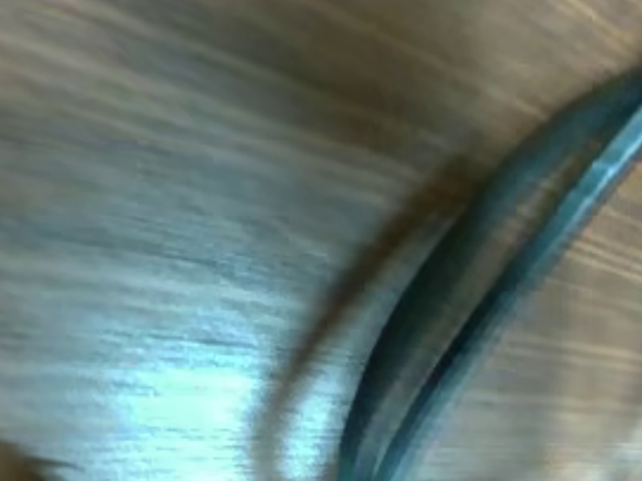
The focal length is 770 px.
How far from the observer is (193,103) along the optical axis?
80 millimetres

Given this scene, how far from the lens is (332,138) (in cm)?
9.1

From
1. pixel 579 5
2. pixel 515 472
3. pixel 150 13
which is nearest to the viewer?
pixel 150 13

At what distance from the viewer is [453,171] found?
104 millimetres

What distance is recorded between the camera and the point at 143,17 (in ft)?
0.242

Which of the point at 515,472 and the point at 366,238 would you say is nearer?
the point at 366,238

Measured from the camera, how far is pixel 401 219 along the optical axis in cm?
10.3

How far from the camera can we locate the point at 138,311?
3.50 inches

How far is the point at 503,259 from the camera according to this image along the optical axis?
0.118m

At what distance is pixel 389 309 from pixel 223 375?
2.6 centimetres

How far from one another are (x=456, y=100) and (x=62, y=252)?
2.00 inches

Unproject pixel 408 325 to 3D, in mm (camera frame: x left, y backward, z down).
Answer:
(-13, -114, 13)

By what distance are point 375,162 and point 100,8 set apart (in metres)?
0.038

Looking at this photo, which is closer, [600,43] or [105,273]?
[105,273]

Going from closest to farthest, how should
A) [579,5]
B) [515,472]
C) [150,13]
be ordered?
[150,13] < [579,5] < [515,472]

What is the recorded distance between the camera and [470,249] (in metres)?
0.113

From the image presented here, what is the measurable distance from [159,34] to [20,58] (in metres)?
0.013

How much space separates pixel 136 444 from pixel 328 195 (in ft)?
0.131

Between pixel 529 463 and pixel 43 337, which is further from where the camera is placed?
pixel 529 463

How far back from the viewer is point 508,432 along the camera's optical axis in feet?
0.472

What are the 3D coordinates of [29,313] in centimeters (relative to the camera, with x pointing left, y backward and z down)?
(3.0, -8.2, 0.8)

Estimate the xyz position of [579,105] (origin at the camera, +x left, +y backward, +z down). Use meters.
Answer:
(-0.038, -0.110, -0.020)
